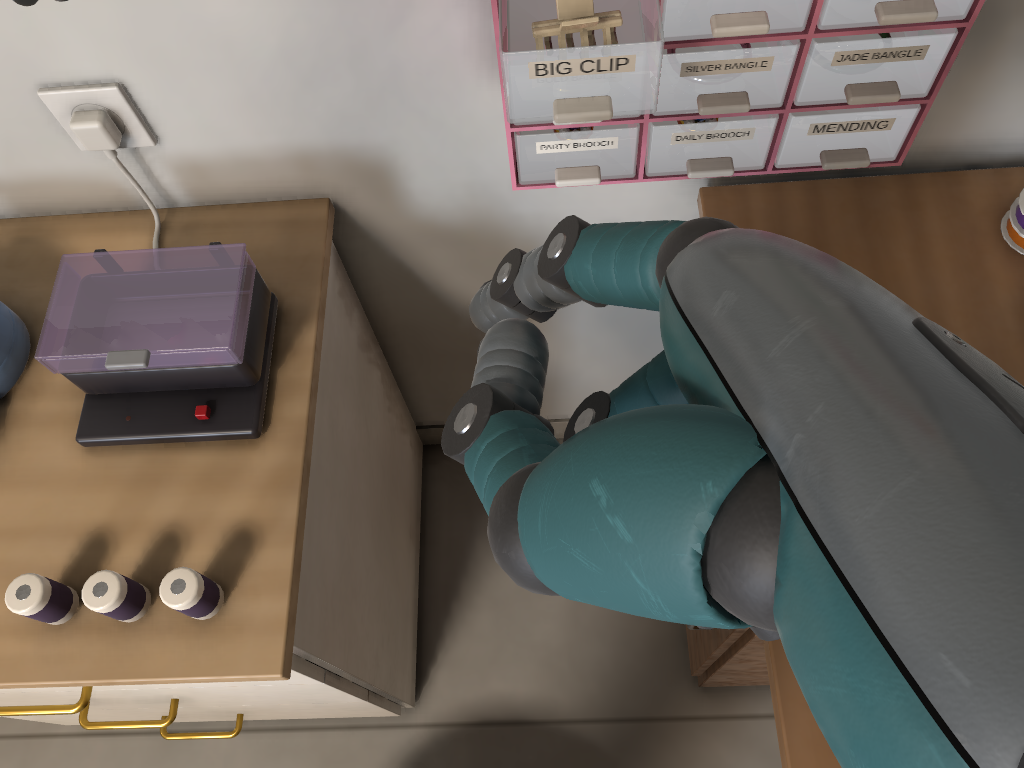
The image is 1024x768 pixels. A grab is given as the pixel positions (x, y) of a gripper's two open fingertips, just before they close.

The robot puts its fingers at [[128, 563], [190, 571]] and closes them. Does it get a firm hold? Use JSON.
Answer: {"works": false, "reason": "finger_hits_object"}

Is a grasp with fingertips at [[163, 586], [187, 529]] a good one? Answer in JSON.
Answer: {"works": false, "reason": "slips"}

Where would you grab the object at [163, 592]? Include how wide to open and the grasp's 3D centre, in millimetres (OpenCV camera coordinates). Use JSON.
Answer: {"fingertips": [[175, 624], [211, 566]], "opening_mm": 57, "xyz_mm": [-287, 190, 743]}

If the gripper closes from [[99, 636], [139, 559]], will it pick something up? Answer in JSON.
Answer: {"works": true}

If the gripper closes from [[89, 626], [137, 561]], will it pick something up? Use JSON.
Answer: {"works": true}

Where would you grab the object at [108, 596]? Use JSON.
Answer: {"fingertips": [[101, 627], [135, 568]]}

